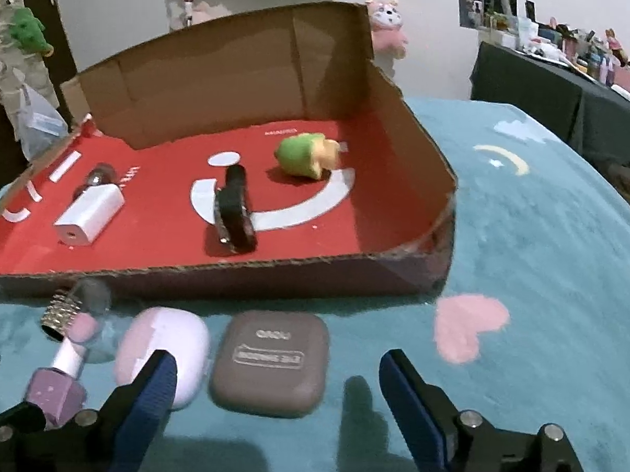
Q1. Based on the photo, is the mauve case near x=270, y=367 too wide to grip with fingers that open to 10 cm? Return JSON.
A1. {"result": false}

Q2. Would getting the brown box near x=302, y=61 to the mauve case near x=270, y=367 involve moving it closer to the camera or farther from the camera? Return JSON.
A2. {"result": "closer"}

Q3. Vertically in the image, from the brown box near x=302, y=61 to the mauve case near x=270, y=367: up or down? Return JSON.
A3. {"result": "down"}

